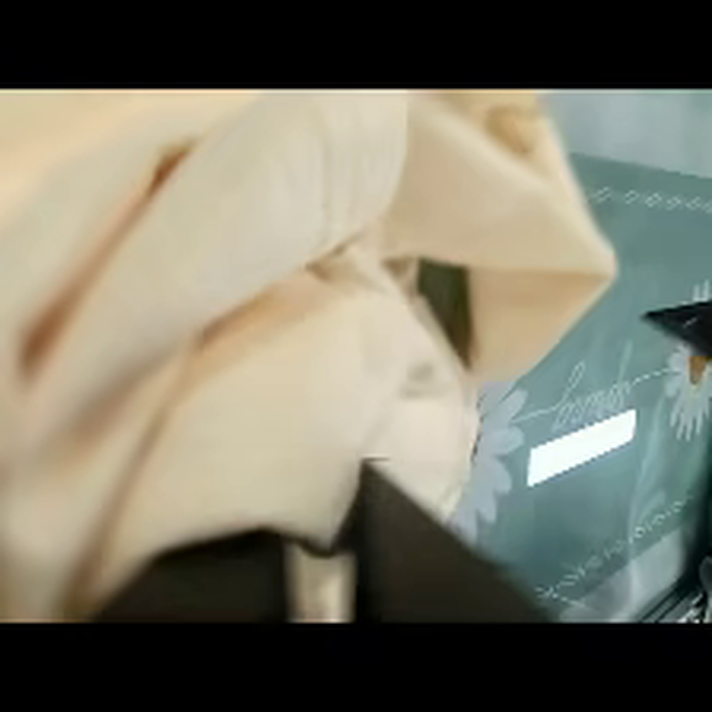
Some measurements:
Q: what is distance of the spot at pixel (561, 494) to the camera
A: roughly 448 mm
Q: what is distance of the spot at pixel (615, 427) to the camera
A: roughly 491 mm
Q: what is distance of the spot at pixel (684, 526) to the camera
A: roughly 610 mm
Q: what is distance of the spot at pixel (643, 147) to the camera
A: roughly 463 mm
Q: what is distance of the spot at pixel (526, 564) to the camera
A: roughly 426 mm
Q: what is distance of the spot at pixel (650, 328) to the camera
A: roughly 510 mm
